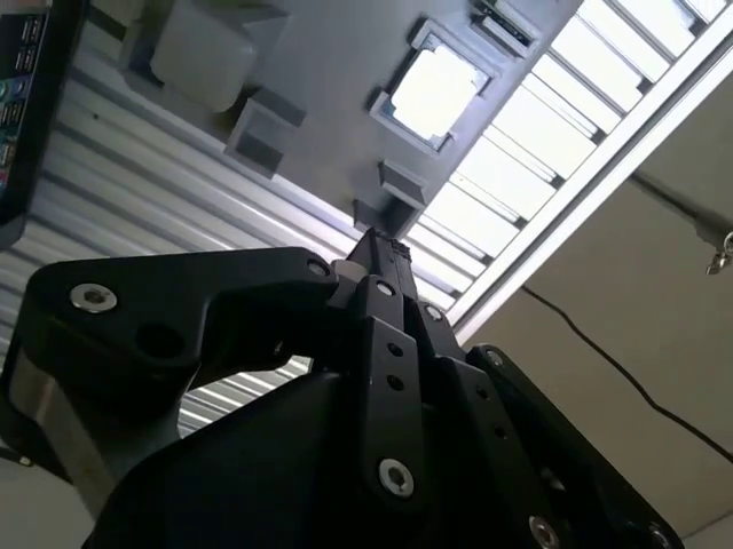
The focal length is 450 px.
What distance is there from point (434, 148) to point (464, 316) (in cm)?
16.3

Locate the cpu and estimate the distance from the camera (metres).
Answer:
(434, 93), 0.278 metres

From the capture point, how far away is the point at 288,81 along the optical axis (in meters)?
0.287

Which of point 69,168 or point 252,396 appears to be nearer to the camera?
point 69,168

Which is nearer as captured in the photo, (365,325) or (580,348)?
(365,325)

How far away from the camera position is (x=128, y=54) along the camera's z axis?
24.4cm

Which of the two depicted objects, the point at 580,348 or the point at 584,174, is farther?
the point at 580,348

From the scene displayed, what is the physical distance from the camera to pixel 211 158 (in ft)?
1.048

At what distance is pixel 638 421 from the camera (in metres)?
1.521

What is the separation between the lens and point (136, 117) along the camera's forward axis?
30.3 cm

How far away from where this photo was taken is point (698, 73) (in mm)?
294

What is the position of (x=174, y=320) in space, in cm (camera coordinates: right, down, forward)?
(-3.2, 0.8, 7.5)

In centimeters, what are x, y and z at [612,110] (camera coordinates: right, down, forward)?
(16.8, -11.2, 30.6)

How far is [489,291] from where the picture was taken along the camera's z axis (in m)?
0.385

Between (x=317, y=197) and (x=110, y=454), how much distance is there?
28.1 centimetres

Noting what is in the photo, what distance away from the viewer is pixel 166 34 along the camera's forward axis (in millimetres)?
150

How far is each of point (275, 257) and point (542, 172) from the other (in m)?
0.279

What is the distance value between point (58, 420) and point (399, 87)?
10.14 inches
